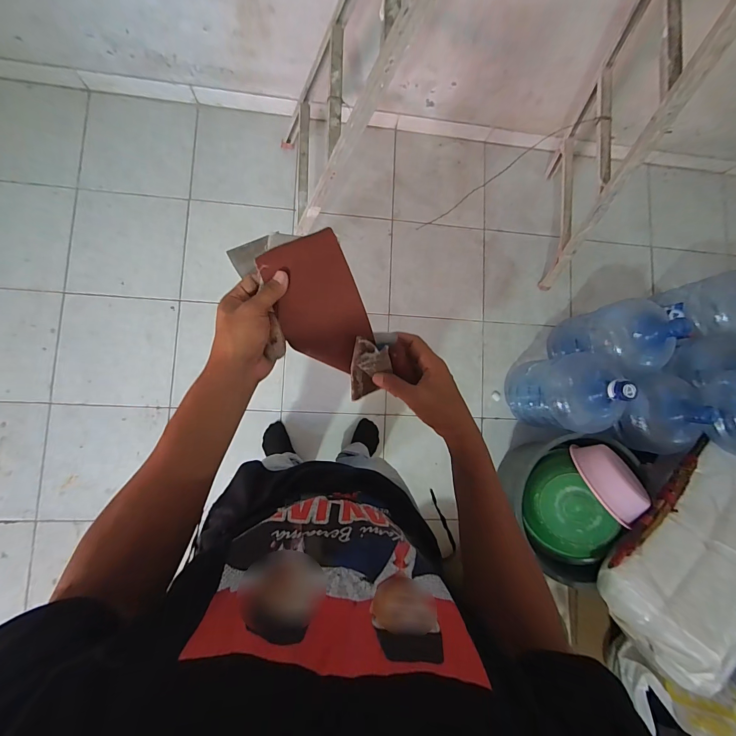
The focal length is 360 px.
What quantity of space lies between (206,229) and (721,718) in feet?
7.22

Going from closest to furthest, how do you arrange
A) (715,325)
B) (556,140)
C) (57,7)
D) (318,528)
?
(318,528) < (57,7) < (715,325) < (556,140)

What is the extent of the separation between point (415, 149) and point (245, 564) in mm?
1710

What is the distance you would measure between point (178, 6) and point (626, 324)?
1755 mm

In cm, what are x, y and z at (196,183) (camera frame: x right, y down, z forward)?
(-68.9, -74.0, 143.1)

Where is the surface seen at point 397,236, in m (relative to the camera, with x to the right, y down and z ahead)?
(0.125, -0.554, 1.499)

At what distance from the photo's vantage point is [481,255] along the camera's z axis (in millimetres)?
1533

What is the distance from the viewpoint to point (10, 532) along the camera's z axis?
121.8 centimetres

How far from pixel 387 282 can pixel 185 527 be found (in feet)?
4.14

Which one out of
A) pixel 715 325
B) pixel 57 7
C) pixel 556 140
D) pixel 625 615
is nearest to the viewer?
pixel 625 615

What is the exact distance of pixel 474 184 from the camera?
5.048ft

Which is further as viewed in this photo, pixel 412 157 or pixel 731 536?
pixel 412 157

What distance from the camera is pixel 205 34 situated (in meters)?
1.16

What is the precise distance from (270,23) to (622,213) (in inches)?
62.78

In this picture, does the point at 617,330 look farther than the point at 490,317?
No

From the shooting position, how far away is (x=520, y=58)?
1.19 meters

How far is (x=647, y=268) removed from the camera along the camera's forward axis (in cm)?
159.7

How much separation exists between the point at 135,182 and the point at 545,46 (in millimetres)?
1537

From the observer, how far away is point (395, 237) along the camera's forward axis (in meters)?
1.50

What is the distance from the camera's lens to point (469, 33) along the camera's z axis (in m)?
1.12

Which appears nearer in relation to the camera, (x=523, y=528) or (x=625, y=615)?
(x=625, y=615)

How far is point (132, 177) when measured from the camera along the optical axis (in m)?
1.40

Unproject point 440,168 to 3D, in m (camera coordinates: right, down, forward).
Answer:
(0.316, -0.869, 1.553)
